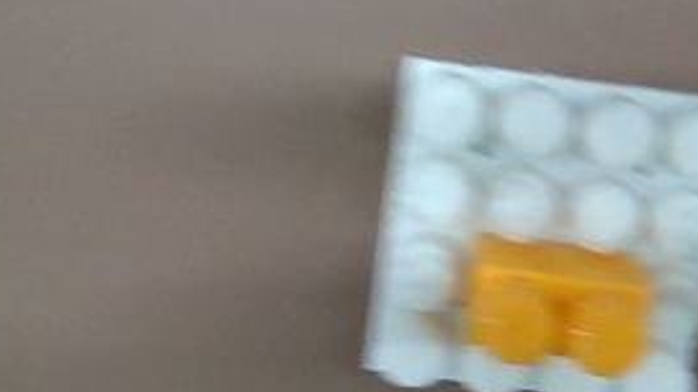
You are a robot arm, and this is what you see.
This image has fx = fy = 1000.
1. Whats the length of the yellow block at column 542, row 300
Answer in cm.
Looks like 6.4 centimeters.
2. is the yellow block at column 542, row 300 thinner than 9.9 centimeters across
Write 1 for yes and 0 for no.
1
3. Between the yellow block at column 542, row 300 and the white square studded plastic plate at column 513, row 153, how far is it (cm)?
The distance is about 5.7 centimeters.
4. How far into the scene is the white square studded plastic plate at column 513, row 153, counting from the camera (cm)?
Depth: 37.5 centimeters.
